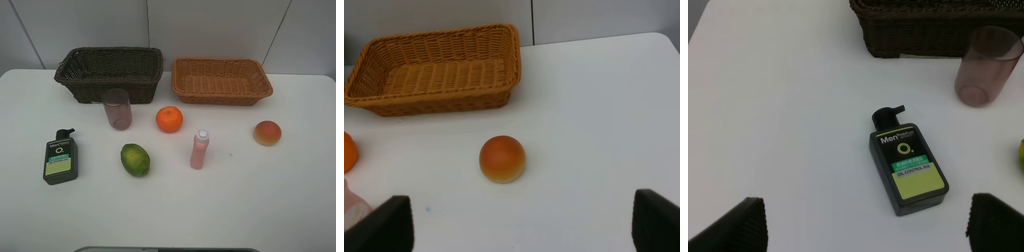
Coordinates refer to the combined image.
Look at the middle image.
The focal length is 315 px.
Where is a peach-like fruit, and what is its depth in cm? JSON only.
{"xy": [502, 159], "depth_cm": 41.6}
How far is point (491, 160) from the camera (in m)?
0.42
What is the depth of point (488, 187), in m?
0.44
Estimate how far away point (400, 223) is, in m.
0.11
